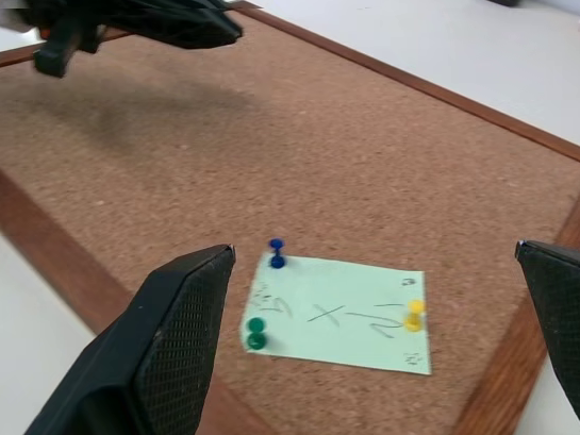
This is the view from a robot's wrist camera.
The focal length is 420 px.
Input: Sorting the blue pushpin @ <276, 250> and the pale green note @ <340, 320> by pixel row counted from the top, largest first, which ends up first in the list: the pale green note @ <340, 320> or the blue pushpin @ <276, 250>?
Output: the pale green note
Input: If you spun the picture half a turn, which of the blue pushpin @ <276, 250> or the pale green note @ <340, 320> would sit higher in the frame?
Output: the pale green note
